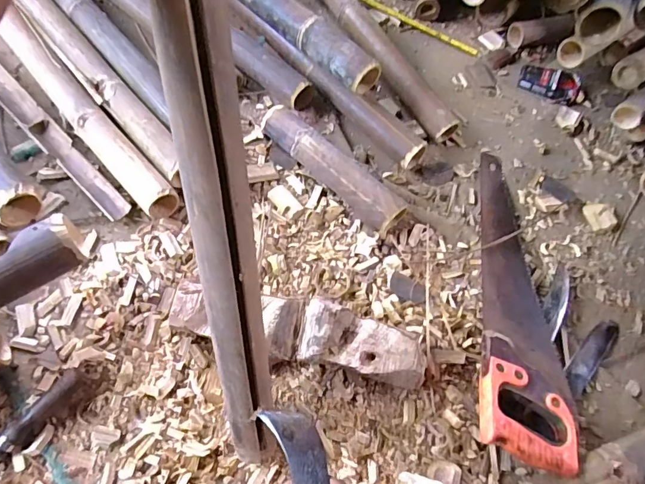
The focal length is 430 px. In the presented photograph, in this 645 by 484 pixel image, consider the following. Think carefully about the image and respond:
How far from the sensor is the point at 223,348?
1.391ft

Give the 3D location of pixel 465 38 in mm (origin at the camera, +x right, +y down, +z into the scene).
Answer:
(301, -430, 934)

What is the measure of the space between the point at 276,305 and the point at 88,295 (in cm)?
26.1

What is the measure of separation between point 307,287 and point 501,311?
27.5 cm

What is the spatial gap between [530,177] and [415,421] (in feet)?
1.55

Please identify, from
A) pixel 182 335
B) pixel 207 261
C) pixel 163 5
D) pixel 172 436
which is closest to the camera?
pixel 163 5

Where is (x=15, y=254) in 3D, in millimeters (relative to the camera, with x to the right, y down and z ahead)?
(-336, 14, 456)

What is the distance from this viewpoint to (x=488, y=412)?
1.738ft

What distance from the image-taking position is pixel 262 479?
51.5cm

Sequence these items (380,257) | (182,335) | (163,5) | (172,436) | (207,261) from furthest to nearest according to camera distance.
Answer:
(380,257) → (182,335) → (172,436) → (207,261) → (163,5)

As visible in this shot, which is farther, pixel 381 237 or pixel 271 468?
pixel 381 237

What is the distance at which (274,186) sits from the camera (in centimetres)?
69.4

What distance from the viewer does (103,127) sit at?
0.64 meters

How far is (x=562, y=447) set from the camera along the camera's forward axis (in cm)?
51.9

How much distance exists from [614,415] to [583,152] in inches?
18.22

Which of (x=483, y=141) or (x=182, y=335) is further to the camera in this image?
(x=483, y=141)

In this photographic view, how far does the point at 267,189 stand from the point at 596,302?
1.773ft

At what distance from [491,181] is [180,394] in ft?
1.98

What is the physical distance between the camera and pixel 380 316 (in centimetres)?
61.8

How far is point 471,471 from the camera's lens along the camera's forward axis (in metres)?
0.56

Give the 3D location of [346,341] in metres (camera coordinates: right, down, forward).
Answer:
(0.030, 0.130, 0.568)

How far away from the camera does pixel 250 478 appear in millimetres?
513

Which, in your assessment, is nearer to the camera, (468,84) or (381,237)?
(381,237)
